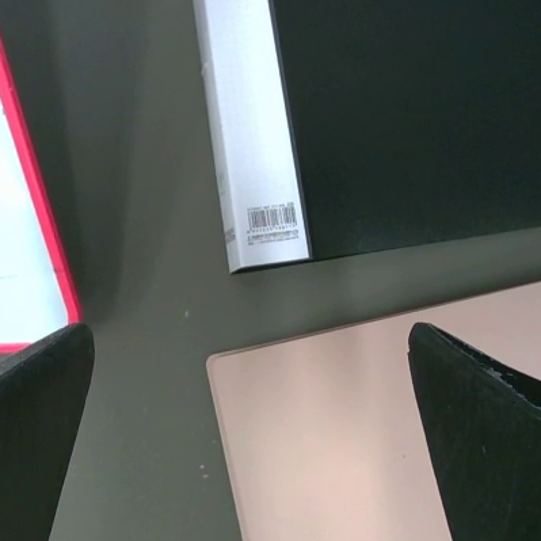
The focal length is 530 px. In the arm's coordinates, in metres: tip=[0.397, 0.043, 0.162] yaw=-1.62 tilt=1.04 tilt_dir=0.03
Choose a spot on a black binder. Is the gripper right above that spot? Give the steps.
Black binder: at (467, 82)
Spot straight below the gripper: (286, 342)
Gap right in the picture ≈ 0.099 m
Gap up in the picture ≈ 0.141 m
Picture right, in the arm's axes = (cos(yaw), sin(yaw)) = (cos(-1.62), sin(-1.62)) = (-0.049, -0.999)
Picture up, in the arm's axes = (-sin(yaw), cos(yaw)) = (0.999, -0.049)
Move = gap right × picture right + gap up × picture up = 0.099 × (-0.049, -0.999) + 0.141 × (0.999, -0.049) = (0.136, -0.106) m
New position = tip + move = (0.397, 0.043) + (0.136, -0.106) = (0.533, -0.063) m
Length of the move = √(0.136² + (-0.106)²) = 0.172 m
Lined up (within 0.02 m)? 0.172 ≥ 0.02, so no
